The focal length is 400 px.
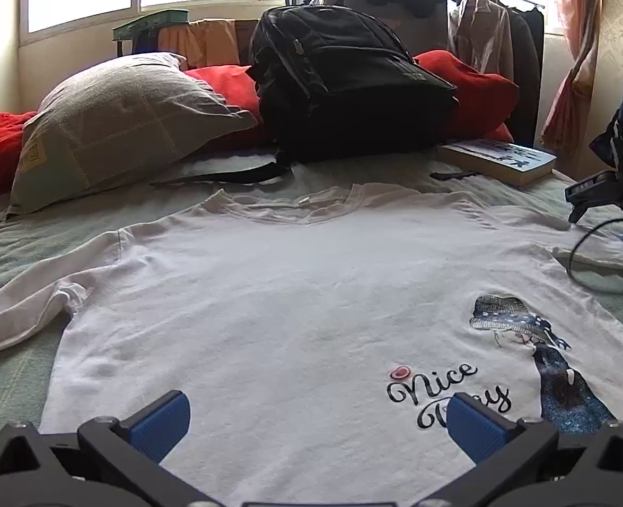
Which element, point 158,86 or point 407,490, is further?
point 158,86

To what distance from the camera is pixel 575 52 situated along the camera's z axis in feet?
4.828

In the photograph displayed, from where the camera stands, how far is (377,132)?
25.54 inches

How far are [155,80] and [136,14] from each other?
1.855 metres

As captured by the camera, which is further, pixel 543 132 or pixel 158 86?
pixel 543 132

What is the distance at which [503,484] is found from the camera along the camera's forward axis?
0.201 feet

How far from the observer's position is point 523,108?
173.8 cm

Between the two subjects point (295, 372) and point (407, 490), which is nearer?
point (407, 490)

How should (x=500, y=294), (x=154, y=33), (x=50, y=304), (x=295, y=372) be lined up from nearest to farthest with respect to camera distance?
(x=295, y=372)
(x=50, y=304)
(x=500, y=294)
(x=154, y=33)

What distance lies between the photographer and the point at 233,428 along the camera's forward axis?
19.3cm

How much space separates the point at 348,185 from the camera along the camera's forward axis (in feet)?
1.795

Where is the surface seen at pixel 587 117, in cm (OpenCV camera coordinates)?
(135.8, -73.0, 153.7)

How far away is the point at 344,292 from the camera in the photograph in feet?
1.008

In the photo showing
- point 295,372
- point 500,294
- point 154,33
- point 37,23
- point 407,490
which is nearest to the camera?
point 407,490

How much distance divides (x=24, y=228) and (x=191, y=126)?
311mm

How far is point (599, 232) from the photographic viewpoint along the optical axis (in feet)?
1.508

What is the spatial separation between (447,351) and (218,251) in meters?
0.225

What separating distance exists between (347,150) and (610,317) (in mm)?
491

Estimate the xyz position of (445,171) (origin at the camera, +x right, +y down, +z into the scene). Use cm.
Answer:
(23.0, -14.6, 64.8)

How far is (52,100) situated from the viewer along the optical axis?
68.3 cm

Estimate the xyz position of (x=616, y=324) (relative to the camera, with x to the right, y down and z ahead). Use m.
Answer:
(0.268, 0.053, 0.267)

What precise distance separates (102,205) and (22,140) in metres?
0.330

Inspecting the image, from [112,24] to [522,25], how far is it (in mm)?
2269
